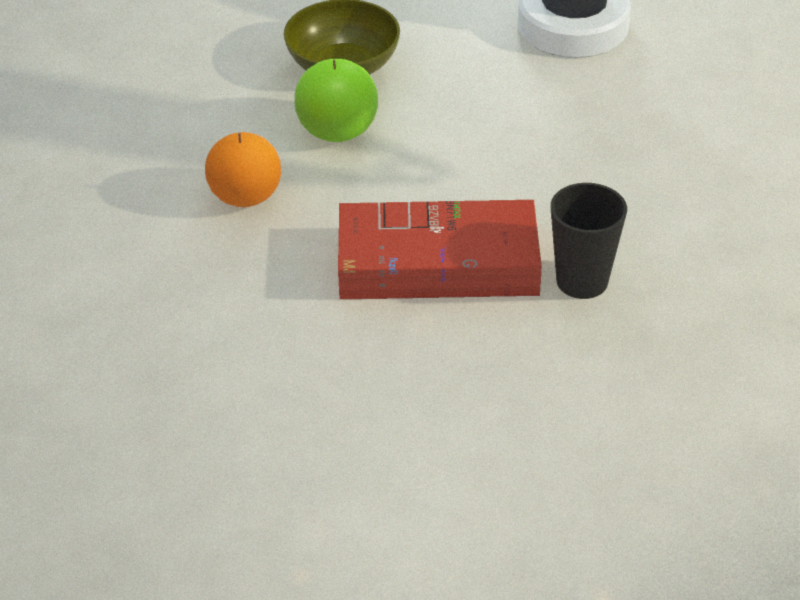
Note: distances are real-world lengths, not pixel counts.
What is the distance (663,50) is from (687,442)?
55.0cm

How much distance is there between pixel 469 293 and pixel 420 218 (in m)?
0.085

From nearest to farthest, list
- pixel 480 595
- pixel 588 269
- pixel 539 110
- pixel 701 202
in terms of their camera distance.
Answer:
1. pixel 480 595
2. pixel 588 269
3. pixel 701 202
4. pixel 539 110

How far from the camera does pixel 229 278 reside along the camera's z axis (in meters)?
1.465

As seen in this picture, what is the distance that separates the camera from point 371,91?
5.158 ft

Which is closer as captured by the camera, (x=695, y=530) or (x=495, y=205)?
(x=695, y=530)

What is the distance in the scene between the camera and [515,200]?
1.482 metres

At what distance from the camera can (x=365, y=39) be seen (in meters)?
1.717

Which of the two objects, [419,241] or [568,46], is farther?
[568,46]

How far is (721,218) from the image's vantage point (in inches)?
59.69

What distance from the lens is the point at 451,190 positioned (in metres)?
1.550

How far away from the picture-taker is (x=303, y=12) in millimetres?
1702

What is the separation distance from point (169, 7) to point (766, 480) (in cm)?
87.1

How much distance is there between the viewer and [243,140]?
59.20 inches

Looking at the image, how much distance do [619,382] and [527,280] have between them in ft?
0.425

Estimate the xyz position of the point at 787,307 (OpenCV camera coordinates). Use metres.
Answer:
(0.342, 0.007, 1.429)

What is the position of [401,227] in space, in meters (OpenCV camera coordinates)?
(0.001, -0.065, 1.457)

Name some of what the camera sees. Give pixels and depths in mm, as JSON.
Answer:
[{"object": "cup", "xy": [581, 248], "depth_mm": 1389}]
